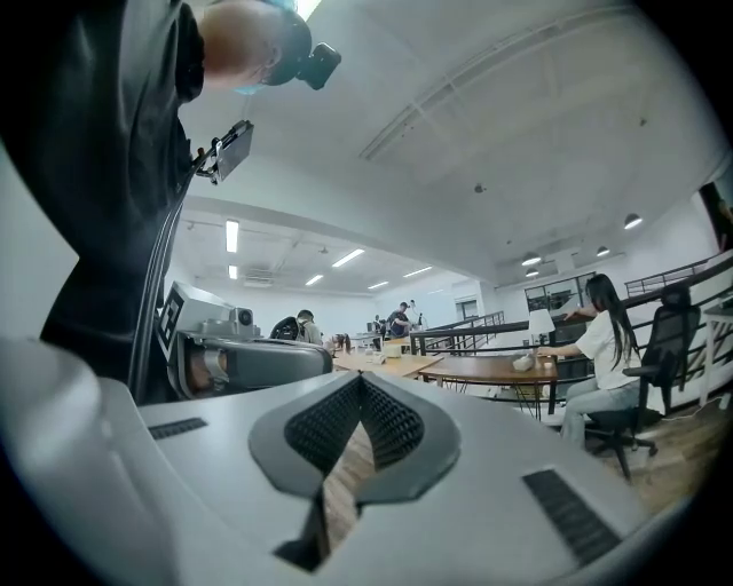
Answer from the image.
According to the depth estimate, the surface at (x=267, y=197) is 4.6 feet from the camera.
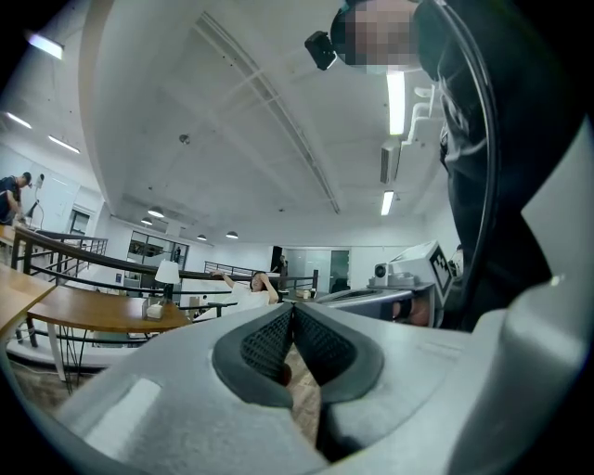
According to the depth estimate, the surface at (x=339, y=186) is 12.1 feet from the camera.
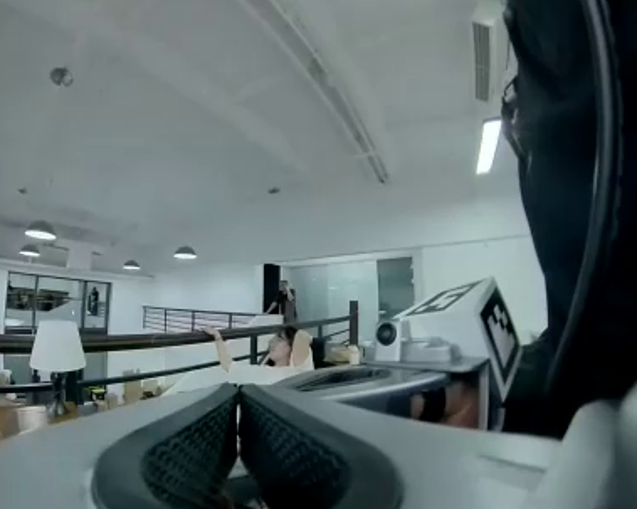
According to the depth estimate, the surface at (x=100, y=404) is 18.6 feet from the camera.
